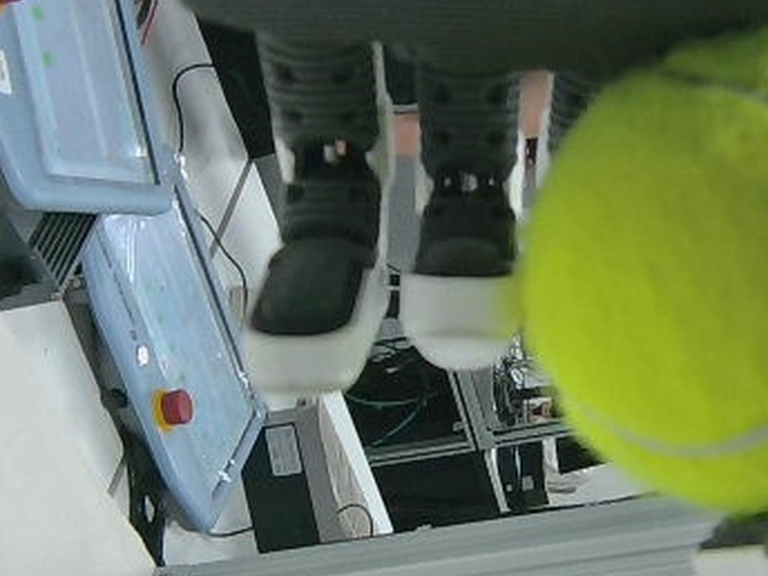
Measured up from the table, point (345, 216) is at 0.291 m.
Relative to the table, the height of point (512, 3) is 0.324 m.
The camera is 0.330 m above the table.
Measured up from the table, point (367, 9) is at 0.311 m.
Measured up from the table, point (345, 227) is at 0.290 m.
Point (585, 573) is 0.274 m above the table.
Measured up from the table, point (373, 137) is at 0.296 m.
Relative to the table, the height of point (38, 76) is 0.000 m.
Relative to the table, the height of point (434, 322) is 0.299 m.
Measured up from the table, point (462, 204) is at 0.306 m.
